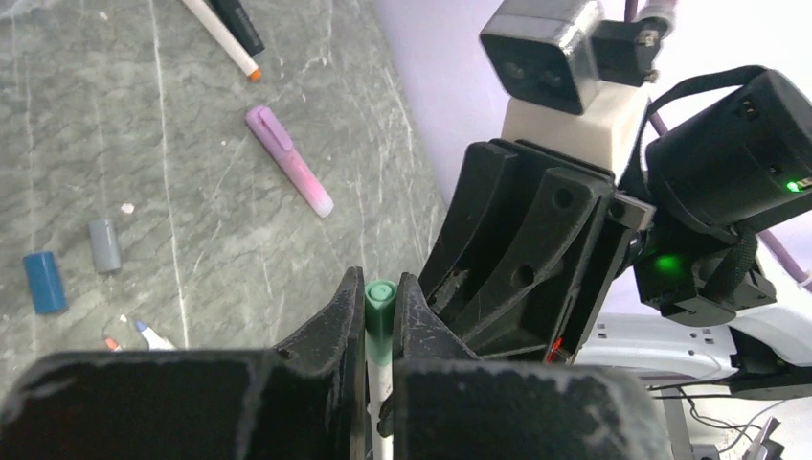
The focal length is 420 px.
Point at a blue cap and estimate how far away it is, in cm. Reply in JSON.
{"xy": [46, 289], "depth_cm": 20.8}
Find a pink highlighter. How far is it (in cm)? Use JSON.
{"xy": [260, 119], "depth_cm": 35.4}
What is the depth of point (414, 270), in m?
0.562
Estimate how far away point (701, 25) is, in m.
0.528
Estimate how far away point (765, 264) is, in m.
0.282
